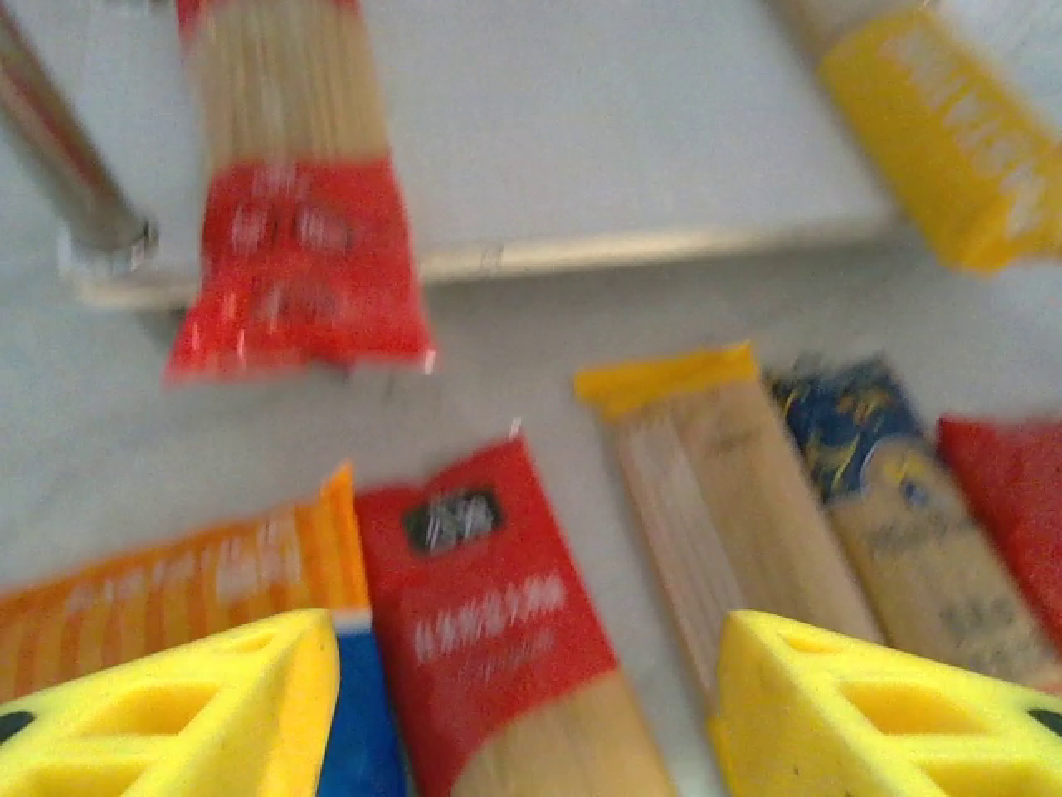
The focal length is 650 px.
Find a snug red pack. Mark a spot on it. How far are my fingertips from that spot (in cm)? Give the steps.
Where the fingertips would meet: at (527, 647), depth ≈ 9.3 cm
Snug red pack: at (506, 684), depth ≈ 23.0 cm
Forward = object depth − fingertip depth = 23.0 − 9.3 = 13.7 cm
Right of the fingertips ≈ -0.6 cm
Down from the fingertips ≈ 6.5 cm
Total distance = √(forward² + right² + down²) = √(13.7² + (-0.6)² + 6.5²) = 15.2 cm
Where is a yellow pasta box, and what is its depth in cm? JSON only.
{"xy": [241, 572], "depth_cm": 21.7}
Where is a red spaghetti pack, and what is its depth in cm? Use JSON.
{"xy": [1004, 464], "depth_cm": 29.4}
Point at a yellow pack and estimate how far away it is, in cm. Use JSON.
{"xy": [968, 156], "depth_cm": 29.4}
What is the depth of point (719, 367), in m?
0.309
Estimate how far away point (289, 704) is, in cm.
7.6
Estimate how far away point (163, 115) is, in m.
0.285
